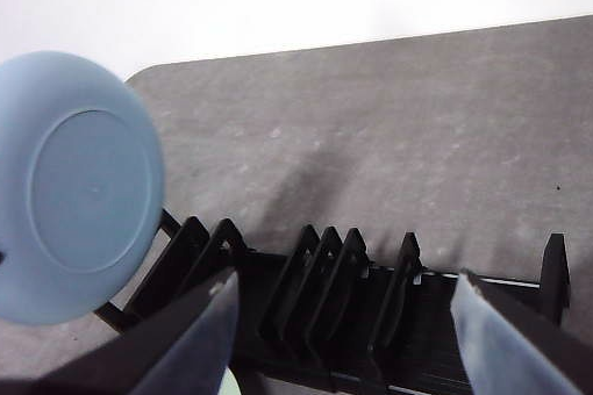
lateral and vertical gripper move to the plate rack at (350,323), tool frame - right by 2mm, down by 211mm
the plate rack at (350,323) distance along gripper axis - 278mm
